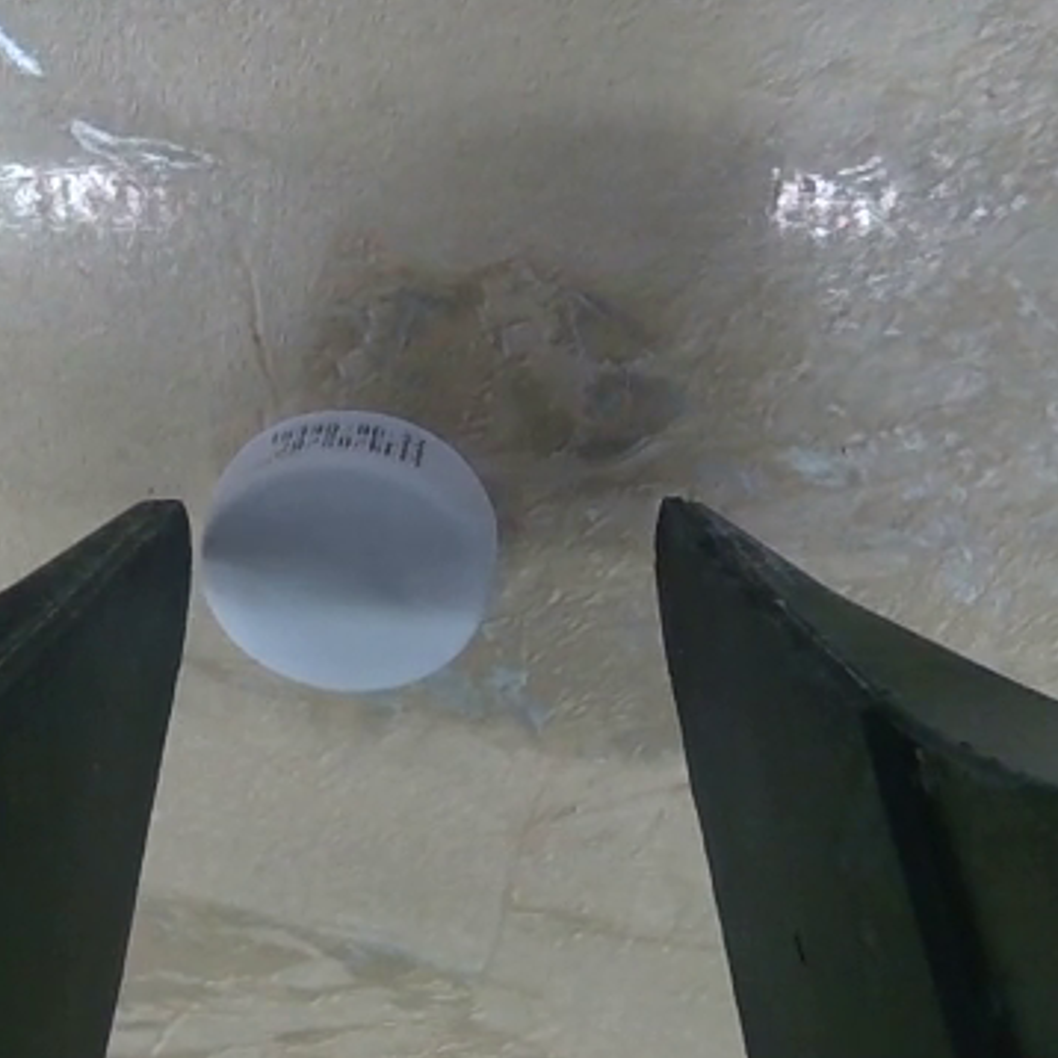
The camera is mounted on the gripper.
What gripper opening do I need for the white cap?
3.9 centimeters

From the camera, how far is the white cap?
15.2 centimeters

